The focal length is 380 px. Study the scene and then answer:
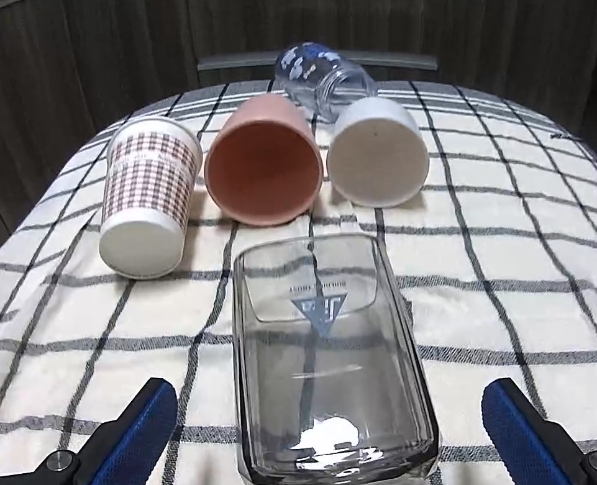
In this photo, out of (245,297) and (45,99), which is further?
(45,99)

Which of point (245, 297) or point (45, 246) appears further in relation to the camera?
point (45, 246)

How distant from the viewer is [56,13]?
0.741 meters

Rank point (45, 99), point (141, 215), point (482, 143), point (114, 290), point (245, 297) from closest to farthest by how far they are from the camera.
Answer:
point (245, 297)
point (141, 215)
point (114, 290)
point (482, 143)
point (45, 99)

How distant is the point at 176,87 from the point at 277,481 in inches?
39.70

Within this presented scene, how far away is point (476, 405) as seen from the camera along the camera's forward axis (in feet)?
0.475

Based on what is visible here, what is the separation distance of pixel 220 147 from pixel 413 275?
13.5 centimetres

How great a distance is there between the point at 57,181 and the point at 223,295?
26.6cm

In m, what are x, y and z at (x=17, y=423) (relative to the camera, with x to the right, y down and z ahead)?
(-0.152, 0.090, 0.144)

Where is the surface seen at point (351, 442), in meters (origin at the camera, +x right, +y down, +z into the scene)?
(0.014, 0.055, 0.095)

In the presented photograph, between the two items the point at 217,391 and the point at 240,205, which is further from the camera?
the point at 240,205

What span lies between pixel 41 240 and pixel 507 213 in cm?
36.1

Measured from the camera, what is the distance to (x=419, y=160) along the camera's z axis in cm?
23.4

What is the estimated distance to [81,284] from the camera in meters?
0.221

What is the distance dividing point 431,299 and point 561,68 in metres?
0.883

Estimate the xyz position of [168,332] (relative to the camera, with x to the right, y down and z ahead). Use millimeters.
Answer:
(-69, 46, 189)

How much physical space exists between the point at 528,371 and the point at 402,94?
370 millimetres

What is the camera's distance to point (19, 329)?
180mm

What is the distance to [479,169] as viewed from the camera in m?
0.296

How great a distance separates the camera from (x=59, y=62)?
31.96 inches

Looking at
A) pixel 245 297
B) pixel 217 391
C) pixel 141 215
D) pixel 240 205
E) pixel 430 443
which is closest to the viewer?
pixel 430 443

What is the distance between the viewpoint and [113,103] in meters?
0.964

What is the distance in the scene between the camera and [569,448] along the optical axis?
0.200 feet
